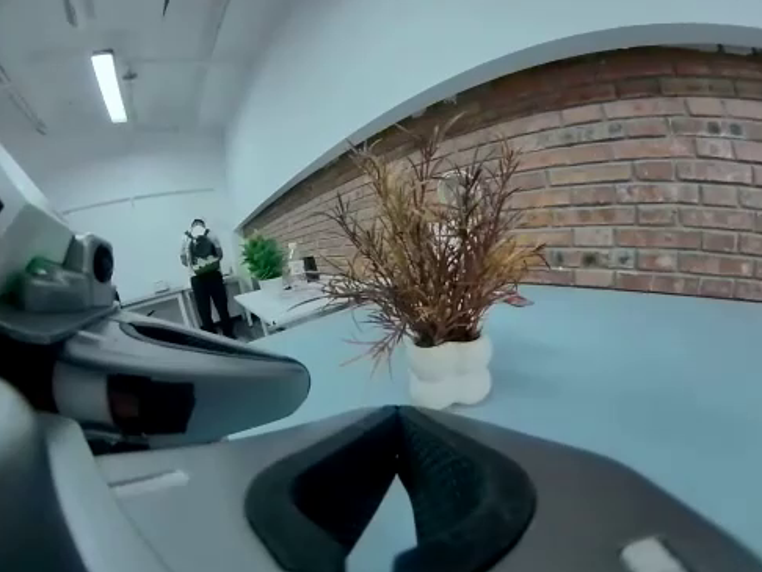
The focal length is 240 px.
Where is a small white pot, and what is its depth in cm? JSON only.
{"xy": [449, 373], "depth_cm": 22.3}
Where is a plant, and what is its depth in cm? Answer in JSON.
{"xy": [261, 251], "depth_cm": 85.9}
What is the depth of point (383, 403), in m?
0.26
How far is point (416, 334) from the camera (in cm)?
21.9
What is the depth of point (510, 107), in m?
0.57
